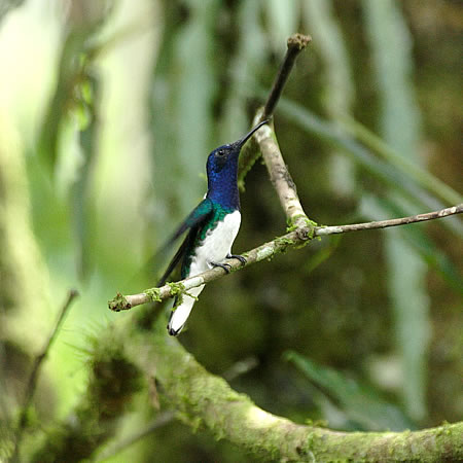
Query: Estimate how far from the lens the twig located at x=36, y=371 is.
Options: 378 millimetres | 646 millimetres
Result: 646 millimetres
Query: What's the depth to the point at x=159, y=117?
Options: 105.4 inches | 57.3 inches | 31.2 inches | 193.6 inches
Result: 31.2 inches
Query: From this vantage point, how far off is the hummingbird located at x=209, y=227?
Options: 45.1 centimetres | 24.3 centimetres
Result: 45.1 centimetres
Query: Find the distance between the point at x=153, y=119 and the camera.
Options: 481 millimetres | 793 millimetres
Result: 793 millimetres
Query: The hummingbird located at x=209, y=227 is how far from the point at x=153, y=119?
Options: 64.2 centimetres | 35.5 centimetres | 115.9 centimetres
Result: 35.5 centimetres
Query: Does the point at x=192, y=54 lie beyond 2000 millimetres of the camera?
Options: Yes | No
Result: No
